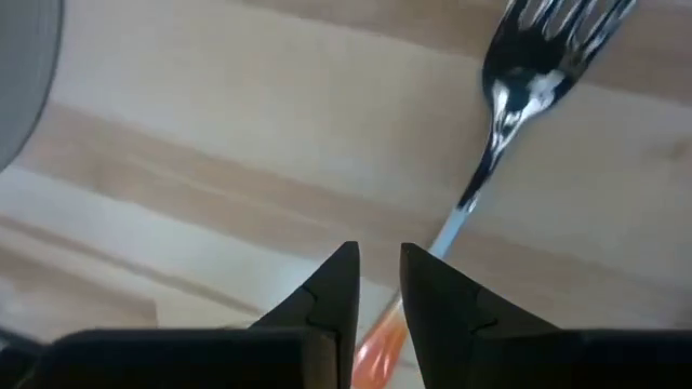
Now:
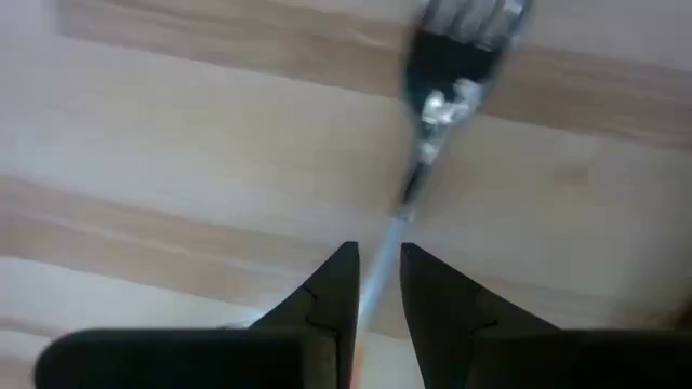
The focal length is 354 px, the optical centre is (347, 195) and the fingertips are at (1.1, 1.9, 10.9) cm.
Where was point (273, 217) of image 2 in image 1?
[341, 177]
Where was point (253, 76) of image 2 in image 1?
[343, 32]
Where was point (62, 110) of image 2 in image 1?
[153, 59]
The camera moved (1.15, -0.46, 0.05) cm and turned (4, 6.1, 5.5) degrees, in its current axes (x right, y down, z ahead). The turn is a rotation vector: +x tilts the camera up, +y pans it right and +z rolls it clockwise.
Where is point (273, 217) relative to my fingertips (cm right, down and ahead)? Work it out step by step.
In image 1: (341, 177)
Lens distortion: small
Corrected for the turn = (341, 177) rotated by (-4, -6.1, -5.5) degrees = (303, 204)
Shift in x = 303 - 273 = 30 px
Pixels from centre = 303 - 347 = -44 px
Depth = (focal length × move right - pixels from centre × move ahead) / shift = (354 × 1.15 - (-44) × 0.05) / 30 = (407.1 - (-2.2)) / 30 = 409.3 / 30 = 13.6 cm
Right of the camera = (x - centre x) × depth / focal length = (273 - 347) × 13.6 / 354 = -2.8 cm
Down from the camera = (y - centre y) × depth / focal length = (217 - 195) × 13.6 / 354 = 0.8 cm
From the fingertips = (right, down, depth) - fingertips = (-2.8, 0.8, 13.6) - (1.1, 1.9, 10.9) = (-3.9, -1.1, 2.7) cm
Would closing now pinch that exact spot? no
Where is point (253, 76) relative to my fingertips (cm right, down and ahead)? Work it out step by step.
In image 1: (343, 32)
Lens distortion: small
Corrected for the turn = (343, 32) rotated by (-4, -6.1, -5.5) degrees = (292, 63)
Shift in x = 292 - 253 = 39 px
Pixels from centre = 292 - 347 = -55 px
Depth = (focal length × move right - pixels from centre × move ahead) / shift = (354 × 1.15 - (-55) × 0.05) / 39 = (407.1 - (-2.75)) / 39 = 409.85 / 39 = 10.5 cm
Right of the camera = (x - centre x) × depth / focal length = (253 - 347) × 10.5 / 354 = -2.8 cm
Down from the camera = (y - centre y) × depth / focal length = (76 - 195) × 10.5 / 354 = -3.5 cm
From the fingertips = (right, down, depth) - fingertips = (-2.8, -3.5, 10.5) - (1.1, 1.9, 10.9) = (-3.9, -5.4, -0.4) cm
Would closing now pinch that exact spot? no
